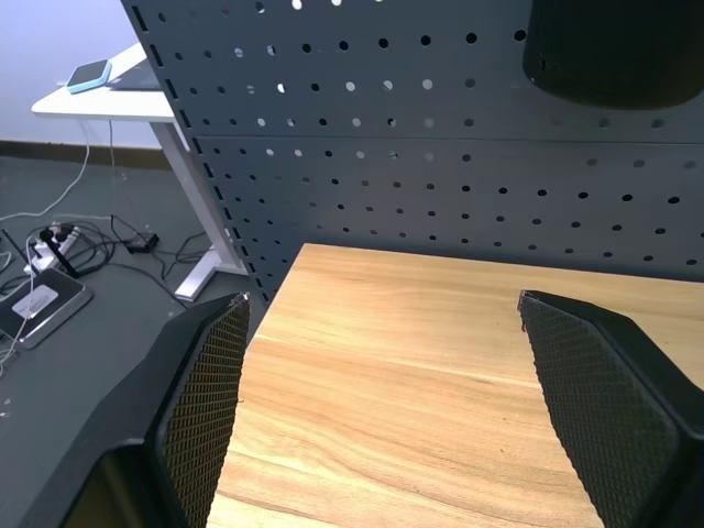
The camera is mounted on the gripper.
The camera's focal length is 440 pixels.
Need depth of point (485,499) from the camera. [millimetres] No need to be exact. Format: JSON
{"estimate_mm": 231}

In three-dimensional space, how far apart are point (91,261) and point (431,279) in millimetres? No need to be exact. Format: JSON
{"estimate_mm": 1620}

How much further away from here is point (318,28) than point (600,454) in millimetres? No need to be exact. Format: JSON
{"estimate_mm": 184}

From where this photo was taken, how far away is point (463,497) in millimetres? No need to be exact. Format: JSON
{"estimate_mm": 234}

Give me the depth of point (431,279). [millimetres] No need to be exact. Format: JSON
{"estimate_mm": 359}

